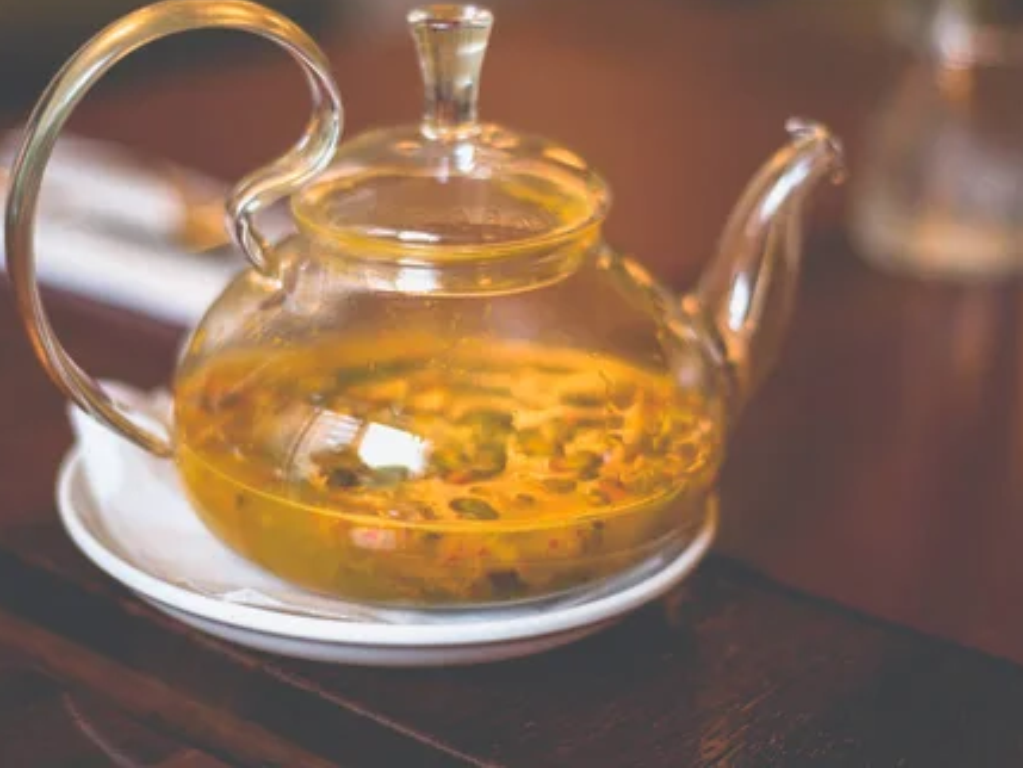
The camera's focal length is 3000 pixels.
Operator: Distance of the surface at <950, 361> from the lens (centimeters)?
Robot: Roughly 93.9 centimeters.
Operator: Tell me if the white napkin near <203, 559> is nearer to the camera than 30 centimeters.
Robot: no
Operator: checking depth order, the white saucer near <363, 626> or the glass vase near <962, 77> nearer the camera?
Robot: That would be the white saucer.
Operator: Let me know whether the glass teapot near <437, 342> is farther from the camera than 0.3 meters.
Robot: yes
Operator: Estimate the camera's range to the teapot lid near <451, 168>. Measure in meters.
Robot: Somewhere near 0.703 meters.
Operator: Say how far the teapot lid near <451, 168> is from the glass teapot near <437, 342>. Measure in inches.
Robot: About 1.8 inches.
